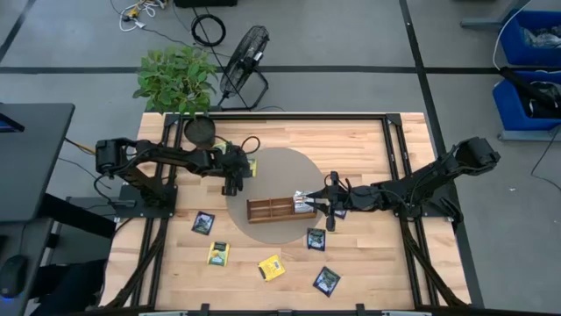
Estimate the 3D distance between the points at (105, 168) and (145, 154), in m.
0.093
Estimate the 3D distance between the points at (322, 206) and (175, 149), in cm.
45.8
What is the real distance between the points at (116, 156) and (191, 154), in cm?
19.4
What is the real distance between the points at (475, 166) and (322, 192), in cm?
40.9
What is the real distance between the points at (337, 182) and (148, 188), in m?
0.588
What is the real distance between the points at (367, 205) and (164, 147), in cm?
56.3
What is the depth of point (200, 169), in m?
0.833
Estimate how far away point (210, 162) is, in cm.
84.6
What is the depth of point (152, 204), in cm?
93.2
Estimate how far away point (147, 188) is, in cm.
86.9
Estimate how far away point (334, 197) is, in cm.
78.8
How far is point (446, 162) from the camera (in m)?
0.691
